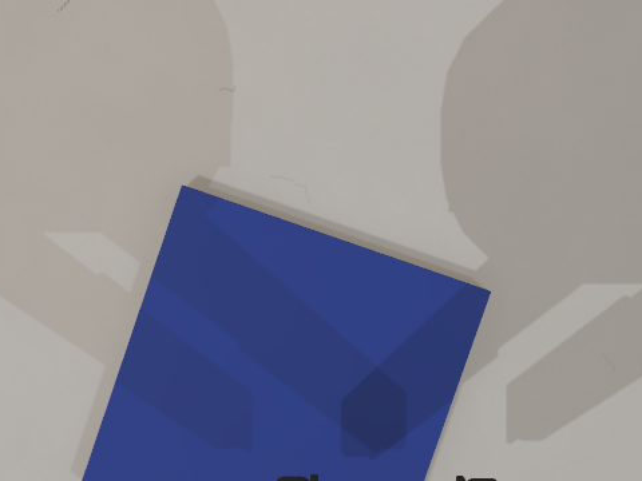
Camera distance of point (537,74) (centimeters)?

14.5 cm

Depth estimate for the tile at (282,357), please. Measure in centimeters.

14.3 cm

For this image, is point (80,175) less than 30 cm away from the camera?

yes

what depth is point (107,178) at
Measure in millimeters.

147 mm

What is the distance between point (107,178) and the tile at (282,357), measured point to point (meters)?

0.056 m

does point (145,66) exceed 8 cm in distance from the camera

yes

